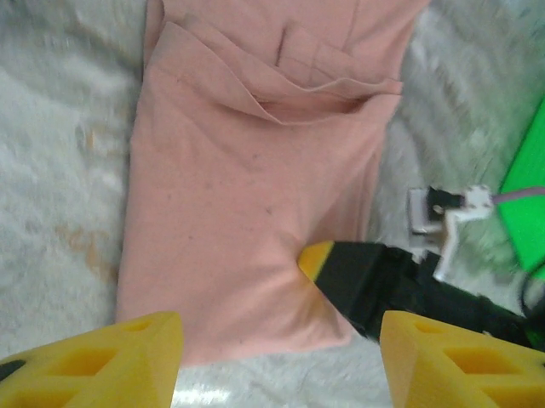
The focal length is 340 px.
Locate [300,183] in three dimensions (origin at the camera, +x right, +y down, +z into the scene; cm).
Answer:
(1.9, -1.7, 26.7)

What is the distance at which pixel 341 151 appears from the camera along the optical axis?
28.5cm

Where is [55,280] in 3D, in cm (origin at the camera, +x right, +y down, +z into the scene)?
(-12.5, 4.3, 18.7)

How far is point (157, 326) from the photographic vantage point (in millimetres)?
79

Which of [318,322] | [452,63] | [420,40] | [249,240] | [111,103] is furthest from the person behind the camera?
[452,63]

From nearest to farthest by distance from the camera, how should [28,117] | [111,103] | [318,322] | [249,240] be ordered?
[28,117]
[111,103]
[249,240]
[318,322]

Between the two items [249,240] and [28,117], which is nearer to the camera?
[28,117]

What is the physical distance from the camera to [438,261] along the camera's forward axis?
0.215 m

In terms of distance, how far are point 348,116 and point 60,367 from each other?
26.6 cm

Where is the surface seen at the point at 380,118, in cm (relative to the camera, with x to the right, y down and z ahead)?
(9.4, -7.8, 30.2)

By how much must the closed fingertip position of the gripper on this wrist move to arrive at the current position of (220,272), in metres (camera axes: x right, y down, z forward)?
(-0.040, 0.013, 0.141)

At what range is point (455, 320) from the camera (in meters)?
0.207

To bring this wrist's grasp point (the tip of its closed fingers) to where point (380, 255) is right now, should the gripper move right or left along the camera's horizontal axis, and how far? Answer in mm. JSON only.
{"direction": "right", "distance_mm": 73}

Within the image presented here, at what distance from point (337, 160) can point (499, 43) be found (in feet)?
1.360

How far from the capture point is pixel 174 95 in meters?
0.212

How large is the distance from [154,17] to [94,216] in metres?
0.132

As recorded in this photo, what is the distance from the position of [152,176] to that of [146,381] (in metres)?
0.156

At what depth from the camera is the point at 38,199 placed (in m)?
0.182

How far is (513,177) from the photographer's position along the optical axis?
0.511m

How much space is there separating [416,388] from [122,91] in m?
0.213

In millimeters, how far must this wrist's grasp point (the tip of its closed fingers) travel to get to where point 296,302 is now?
179

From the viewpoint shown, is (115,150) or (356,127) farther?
(356,127)

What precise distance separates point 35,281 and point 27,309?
1.5 centimetres

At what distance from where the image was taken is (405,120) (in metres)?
0.371

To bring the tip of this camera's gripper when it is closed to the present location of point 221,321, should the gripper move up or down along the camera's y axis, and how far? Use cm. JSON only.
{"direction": "down", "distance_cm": 4.7}

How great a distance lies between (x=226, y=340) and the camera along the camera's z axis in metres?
0.234

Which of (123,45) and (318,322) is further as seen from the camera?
(318,322)
